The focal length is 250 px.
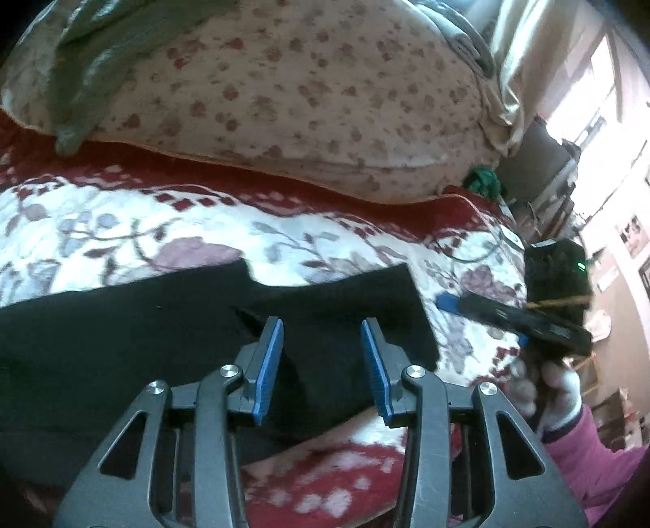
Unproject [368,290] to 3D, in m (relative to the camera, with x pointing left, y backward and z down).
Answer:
(-0.042, -0.226, 0.022)

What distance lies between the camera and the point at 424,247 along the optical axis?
524mm

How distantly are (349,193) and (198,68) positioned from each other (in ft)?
1.31

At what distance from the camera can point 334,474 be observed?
0.16 meters

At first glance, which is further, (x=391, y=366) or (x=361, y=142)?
(x=361, y=142)

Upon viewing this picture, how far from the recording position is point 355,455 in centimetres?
17.5

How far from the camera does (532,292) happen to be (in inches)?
8.31

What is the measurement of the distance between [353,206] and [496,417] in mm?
477

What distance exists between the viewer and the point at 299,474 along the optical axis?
0.15 metres

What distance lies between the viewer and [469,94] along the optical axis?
515 mm

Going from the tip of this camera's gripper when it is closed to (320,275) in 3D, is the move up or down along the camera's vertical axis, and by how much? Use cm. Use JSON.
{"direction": "up", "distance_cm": 2.4}

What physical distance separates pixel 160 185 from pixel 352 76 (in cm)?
43.1

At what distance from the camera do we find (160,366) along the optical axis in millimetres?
134

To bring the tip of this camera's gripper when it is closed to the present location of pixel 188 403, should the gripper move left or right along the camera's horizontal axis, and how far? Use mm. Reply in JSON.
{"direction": "left", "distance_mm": 44}

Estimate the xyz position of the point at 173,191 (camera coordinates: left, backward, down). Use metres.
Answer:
(0.197, -0.281, -0.099)

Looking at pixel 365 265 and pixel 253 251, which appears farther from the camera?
pixel 365 265

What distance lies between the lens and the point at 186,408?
0.210 feet

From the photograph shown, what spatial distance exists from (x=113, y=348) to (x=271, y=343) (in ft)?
0.42

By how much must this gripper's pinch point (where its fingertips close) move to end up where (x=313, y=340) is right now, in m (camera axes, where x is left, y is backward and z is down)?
(0.006, -0.053, 0.021)

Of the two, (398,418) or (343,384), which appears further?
(343,384)

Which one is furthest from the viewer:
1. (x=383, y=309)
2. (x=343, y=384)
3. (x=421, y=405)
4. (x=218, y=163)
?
(x=218, y=163)

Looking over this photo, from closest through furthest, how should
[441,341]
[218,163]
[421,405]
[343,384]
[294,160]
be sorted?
[421,405] < [343,384] < [441,341] < [218,163] < [294,160]

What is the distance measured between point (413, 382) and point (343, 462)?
6.37 inches

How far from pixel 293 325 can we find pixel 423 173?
56.5 cm

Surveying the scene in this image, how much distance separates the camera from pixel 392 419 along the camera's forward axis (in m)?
0.07

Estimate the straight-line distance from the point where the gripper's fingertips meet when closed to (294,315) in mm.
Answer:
62

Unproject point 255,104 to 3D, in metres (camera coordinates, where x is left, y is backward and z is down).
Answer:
(0.114, -0.358, -0.278)
